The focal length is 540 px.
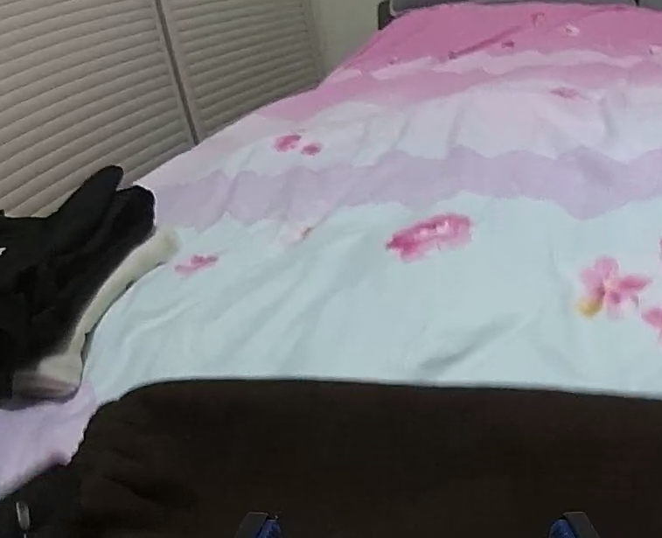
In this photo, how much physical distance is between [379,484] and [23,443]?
30.8cm

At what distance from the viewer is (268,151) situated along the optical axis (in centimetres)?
78.3

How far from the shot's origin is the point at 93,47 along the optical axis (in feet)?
4.650

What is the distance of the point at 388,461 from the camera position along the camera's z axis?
233mm

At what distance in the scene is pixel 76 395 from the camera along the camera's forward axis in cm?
40.6

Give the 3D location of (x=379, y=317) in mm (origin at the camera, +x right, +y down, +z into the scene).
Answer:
(31, 31, 352)

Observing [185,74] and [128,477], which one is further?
[185,74]

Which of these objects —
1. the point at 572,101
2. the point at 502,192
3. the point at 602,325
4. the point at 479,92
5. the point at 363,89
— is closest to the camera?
the point at 602,325

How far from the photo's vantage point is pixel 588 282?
324 millimetres

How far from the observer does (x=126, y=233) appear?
0.542 m

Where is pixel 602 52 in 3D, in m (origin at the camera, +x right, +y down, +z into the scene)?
(0.599, -0.541, 1.083)

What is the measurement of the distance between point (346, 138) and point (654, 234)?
483 millimetres

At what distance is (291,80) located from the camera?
2.281 metres

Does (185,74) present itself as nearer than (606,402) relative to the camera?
No

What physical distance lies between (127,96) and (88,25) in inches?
10.70

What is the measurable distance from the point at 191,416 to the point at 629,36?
4.483ft

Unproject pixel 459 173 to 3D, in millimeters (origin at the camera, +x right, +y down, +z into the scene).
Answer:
(125, -98, 527)

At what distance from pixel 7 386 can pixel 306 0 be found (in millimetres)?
2346

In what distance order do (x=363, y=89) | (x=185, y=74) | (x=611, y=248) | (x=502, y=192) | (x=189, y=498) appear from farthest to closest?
1. (x=185, y=74)
2. (x=363, y=89)
3. (x=502, y=192)
4. (x=611, y=248)
5. (x=189, y=498)

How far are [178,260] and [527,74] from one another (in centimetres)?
73.9

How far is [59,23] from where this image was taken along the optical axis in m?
1.302

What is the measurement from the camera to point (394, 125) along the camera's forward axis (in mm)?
716
